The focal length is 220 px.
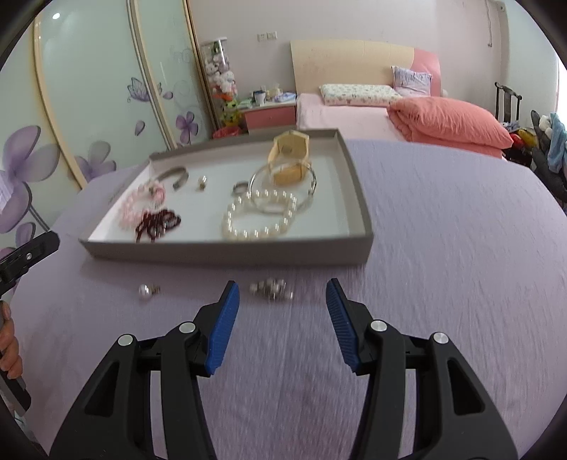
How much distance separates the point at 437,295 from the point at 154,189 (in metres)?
0.353

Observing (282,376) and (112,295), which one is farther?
(112,295)

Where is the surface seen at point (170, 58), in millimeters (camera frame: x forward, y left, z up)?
(1141, 883, 1345)

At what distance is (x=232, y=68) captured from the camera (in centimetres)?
164.2

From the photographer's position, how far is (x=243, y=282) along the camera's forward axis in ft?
0.545

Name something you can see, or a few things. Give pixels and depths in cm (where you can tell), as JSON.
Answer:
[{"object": "pearl earring", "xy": [147, 290], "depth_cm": 16.0}, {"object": "shallow grey tray", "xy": [227, 253], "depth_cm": 16.0}, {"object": "counter", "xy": [443, 248], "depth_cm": 15.9}, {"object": "white pearl bracelet", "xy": [260, 218]}, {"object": "yellow box", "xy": [289, 156]}]

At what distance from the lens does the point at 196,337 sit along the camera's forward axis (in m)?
0.072

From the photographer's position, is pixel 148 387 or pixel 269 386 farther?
pixel 269 386

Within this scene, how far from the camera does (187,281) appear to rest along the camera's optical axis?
6.80 inches

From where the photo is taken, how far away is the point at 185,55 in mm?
1319

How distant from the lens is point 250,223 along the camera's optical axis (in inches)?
8.26

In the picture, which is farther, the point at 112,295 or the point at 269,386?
the point at 112,295

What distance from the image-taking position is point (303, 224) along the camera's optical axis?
0.656 ft

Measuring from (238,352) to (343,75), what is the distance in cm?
215.2

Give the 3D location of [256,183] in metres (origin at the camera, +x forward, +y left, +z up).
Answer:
(0.260, 0.032, 0.057)

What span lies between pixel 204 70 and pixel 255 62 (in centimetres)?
49.0

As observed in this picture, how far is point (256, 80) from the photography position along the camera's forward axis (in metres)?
1.734

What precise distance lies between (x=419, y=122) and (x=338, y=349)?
1.076 meters
